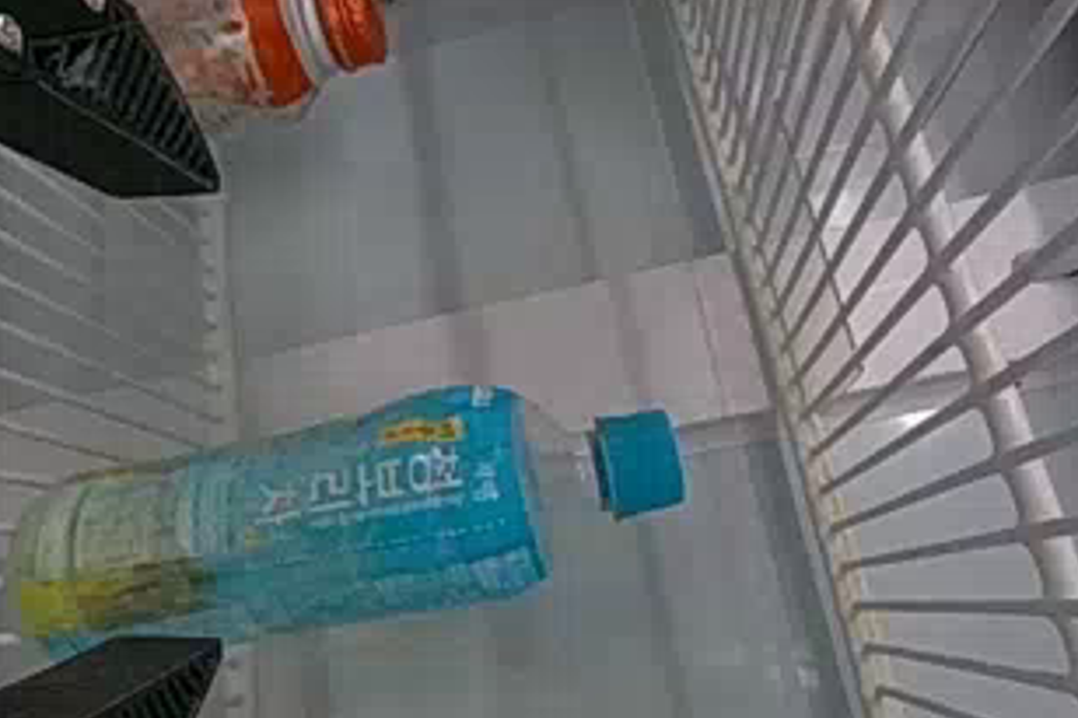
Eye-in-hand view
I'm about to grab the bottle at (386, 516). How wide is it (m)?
0.059 meters
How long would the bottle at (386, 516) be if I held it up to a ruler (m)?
0.203 meters
